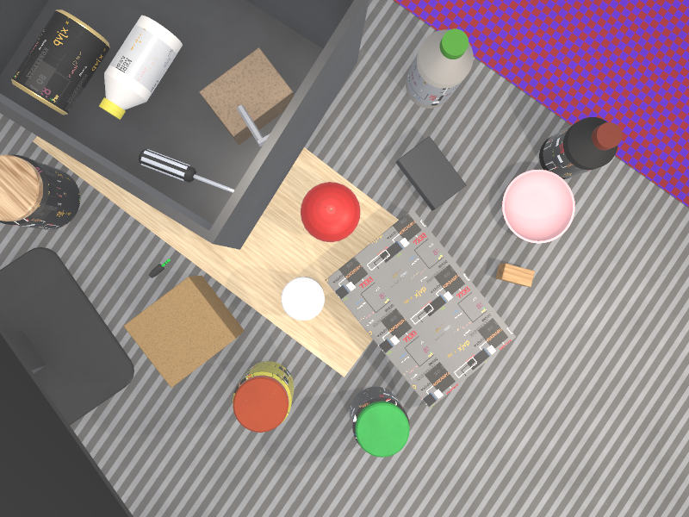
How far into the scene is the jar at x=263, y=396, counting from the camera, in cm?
About 72.3 cm from the camera.
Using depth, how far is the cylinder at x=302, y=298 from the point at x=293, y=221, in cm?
roughly 11.6 cm
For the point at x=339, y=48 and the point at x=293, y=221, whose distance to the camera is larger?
The point at x=293, y=221 is deeper.
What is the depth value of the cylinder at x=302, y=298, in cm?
Approximately 78.0 cm.
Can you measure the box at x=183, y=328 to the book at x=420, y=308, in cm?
Looks like 30.1 cm.
